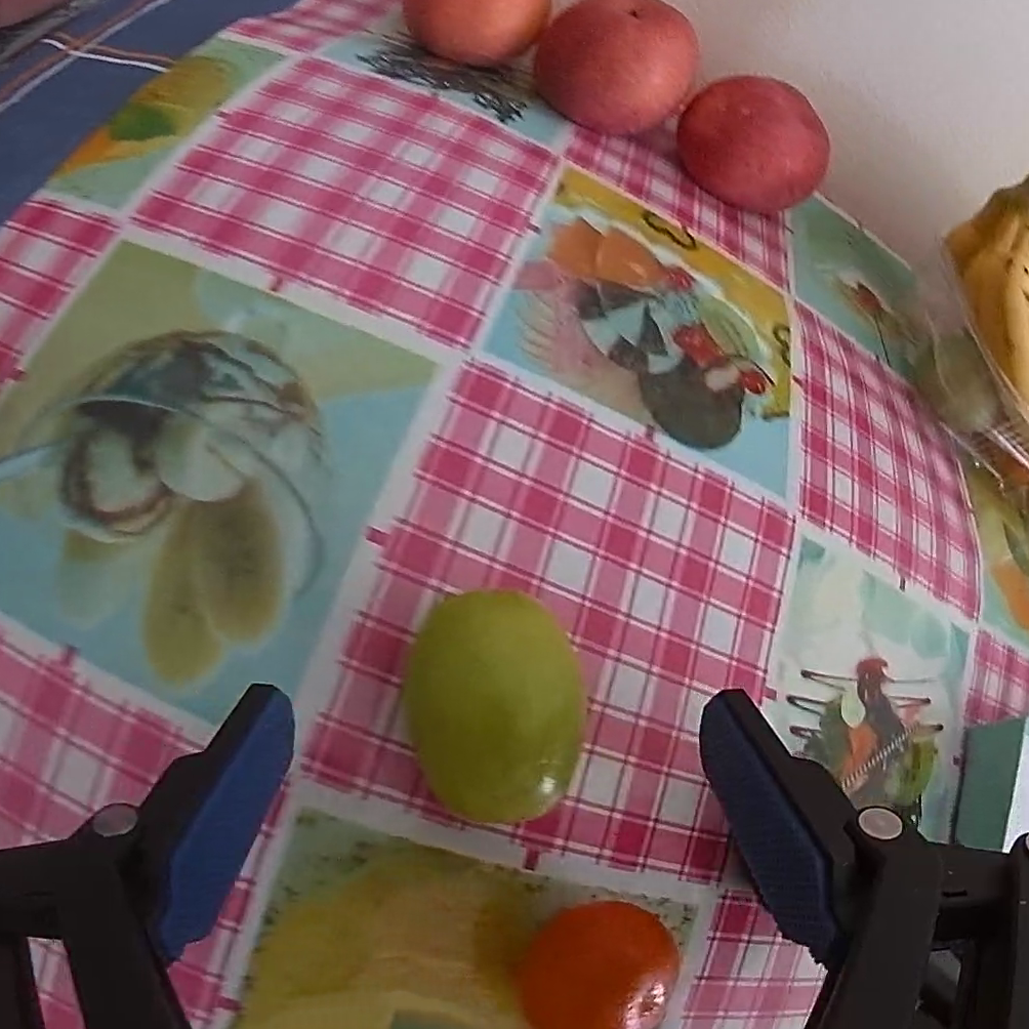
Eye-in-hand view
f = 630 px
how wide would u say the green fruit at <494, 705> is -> It's about 4 cm across.
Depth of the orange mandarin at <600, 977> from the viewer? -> It's roughly 10 cm from the lens.
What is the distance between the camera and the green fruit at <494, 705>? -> Somewhere near 12 cm.
